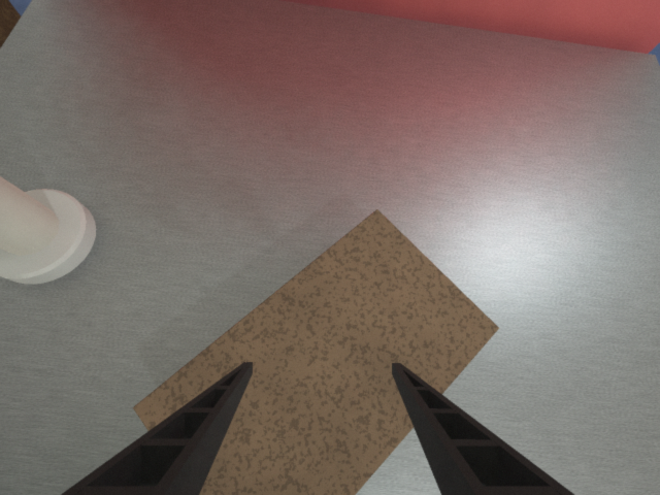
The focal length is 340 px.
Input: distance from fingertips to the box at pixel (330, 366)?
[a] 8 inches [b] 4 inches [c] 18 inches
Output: [b]
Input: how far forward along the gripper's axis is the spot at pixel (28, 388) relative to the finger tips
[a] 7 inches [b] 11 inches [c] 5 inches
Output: [c]
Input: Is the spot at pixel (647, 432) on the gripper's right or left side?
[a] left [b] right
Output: [b]
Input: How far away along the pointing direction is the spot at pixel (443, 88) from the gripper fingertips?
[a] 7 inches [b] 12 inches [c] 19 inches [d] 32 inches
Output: [b]
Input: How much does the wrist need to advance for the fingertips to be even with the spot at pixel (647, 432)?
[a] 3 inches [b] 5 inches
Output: [b]
